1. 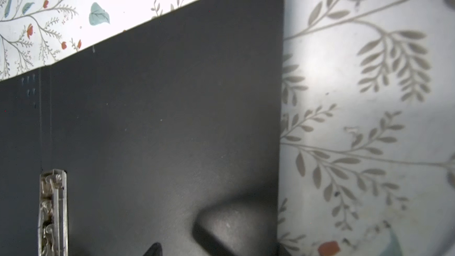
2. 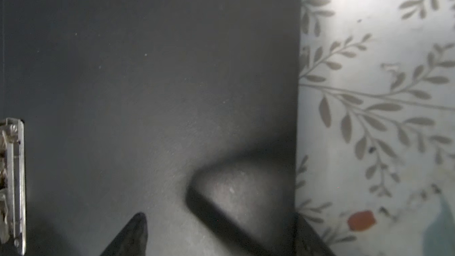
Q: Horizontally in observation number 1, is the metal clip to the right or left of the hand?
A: left
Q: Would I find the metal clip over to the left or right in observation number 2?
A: left
